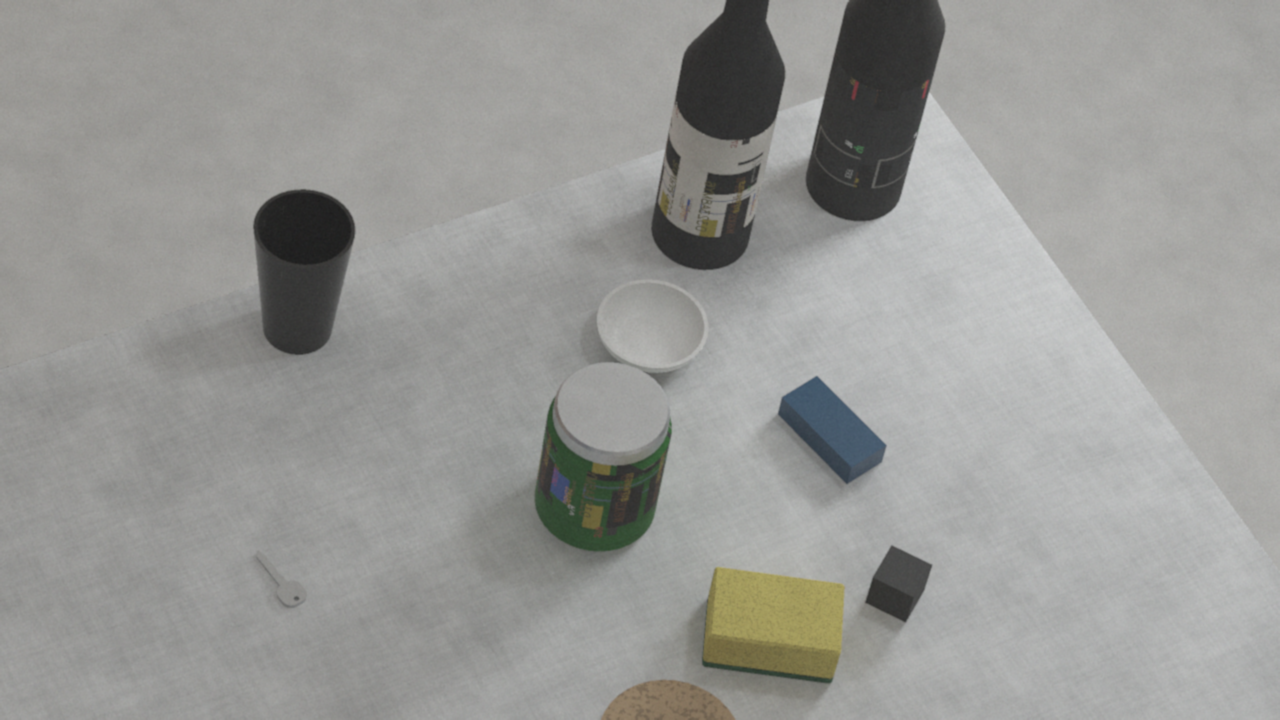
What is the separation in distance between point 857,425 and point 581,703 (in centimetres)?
31.2

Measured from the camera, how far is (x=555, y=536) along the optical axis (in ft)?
8.499

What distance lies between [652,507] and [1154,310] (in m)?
1.191

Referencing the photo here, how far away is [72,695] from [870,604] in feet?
1.851

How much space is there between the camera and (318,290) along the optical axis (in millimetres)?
2602

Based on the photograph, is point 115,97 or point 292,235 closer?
point 292,235

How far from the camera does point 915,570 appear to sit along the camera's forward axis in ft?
8.455

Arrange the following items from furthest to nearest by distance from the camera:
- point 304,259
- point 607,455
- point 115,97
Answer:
point 115,97
point 304,259
point 607,455

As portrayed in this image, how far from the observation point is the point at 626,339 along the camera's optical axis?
8.890 ft

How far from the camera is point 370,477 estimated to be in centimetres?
261.1

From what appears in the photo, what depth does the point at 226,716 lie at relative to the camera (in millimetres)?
2476

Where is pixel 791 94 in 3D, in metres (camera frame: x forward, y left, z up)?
(3.771, -0.157, 0.274)

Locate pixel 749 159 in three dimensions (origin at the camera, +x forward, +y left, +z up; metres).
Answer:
(2.671, -0.080, 0.147)

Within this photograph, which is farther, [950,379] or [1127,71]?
[1127,71]

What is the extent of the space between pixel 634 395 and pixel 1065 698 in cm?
37.2

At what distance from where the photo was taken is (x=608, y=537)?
8.448 feet

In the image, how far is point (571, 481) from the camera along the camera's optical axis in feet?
8.309
